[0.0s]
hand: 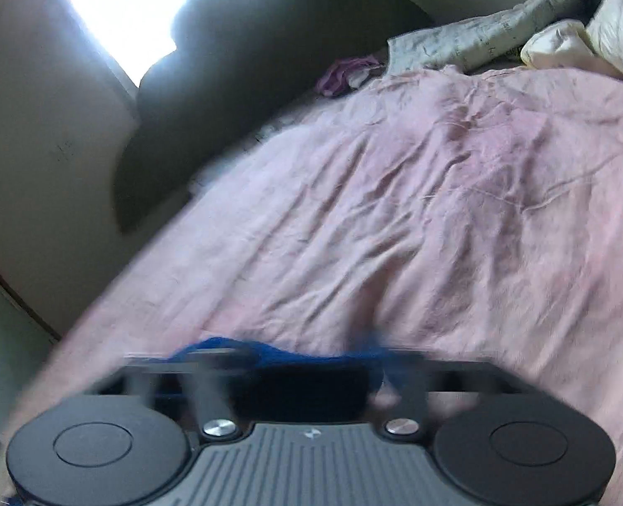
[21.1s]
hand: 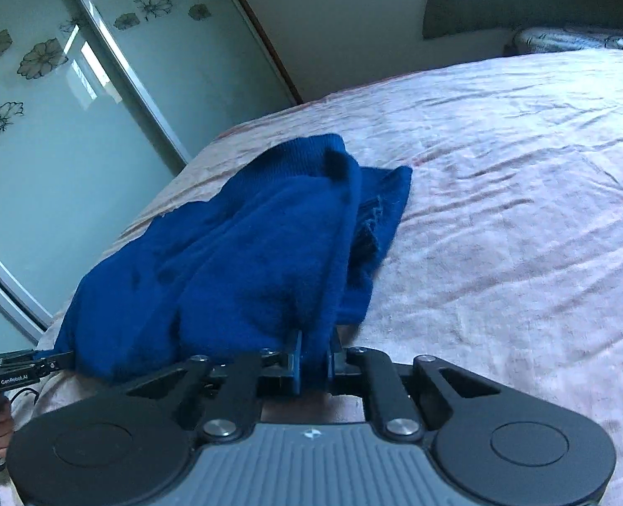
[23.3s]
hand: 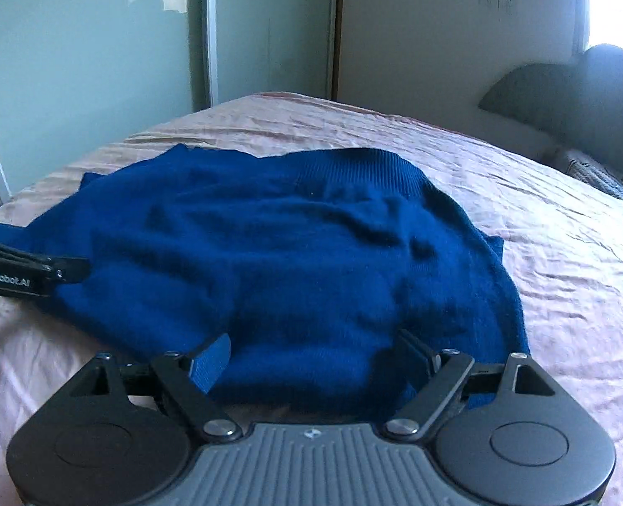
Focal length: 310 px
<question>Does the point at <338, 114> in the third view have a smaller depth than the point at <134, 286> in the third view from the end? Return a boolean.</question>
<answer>False</answer>
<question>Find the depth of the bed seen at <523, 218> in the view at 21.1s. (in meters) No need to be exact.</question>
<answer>0.16 metres</answer>
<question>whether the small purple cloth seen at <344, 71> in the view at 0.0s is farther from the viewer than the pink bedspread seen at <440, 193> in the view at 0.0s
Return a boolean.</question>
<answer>True</answer>
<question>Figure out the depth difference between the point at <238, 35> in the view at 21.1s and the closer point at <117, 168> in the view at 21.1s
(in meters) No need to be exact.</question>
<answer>0.36 metres</answer>
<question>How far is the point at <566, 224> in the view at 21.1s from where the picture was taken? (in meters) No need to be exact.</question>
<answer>0.14 metres</answer>
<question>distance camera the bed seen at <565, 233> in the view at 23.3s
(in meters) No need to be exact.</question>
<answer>0.28 metres</answer>
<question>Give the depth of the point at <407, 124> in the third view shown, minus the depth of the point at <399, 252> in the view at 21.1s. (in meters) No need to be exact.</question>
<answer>0.38 metres</answer>
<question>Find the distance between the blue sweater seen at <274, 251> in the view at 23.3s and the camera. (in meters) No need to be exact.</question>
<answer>0.21 metres</answer>
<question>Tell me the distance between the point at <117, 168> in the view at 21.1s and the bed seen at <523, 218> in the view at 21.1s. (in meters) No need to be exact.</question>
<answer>1.06 metres</answer>
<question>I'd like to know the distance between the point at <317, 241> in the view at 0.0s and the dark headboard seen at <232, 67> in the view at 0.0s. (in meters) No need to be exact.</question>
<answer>1.40 metres</answer>
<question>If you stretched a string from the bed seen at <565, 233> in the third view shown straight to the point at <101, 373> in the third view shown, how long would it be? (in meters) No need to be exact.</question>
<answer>0.43 metres</answer>
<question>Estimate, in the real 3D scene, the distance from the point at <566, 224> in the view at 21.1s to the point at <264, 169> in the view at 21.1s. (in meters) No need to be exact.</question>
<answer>0.29 metres</answer>
